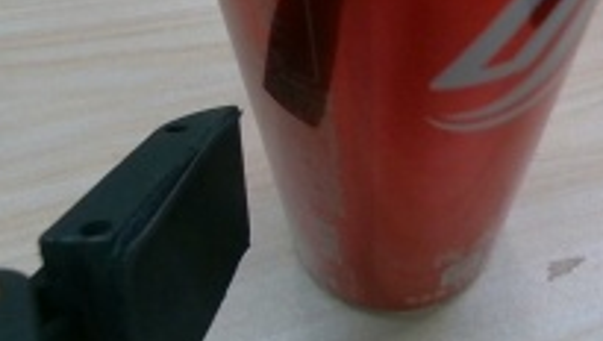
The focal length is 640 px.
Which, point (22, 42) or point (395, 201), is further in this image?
point (22, 42)

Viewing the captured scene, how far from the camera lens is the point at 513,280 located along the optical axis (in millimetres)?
166

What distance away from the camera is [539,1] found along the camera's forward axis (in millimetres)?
65

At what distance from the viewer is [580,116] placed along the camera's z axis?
0.185m

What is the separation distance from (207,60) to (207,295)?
0.418 ft

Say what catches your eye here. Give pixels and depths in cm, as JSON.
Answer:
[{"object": "red can", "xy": [425, 24], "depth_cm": 6.6}]

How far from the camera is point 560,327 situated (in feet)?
0.521

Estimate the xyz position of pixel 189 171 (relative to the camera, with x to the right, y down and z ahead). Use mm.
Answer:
(-14, 0, 86)

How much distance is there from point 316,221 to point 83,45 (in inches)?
5.01

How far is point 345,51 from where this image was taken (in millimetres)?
74

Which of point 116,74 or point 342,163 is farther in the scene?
point 116,74

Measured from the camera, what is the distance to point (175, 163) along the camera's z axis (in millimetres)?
87

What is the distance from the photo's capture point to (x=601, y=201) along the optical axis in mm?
172

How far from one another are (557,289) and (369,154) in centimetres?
9.6

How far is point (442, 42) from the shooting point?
0.069 meters

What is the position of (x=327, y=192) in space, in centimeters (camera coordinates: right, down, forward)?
(0.5, 0.4, 11.1)

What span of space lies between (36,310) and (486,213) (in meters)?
0.078

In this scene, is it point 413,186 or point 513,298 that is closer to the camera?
point 413,186
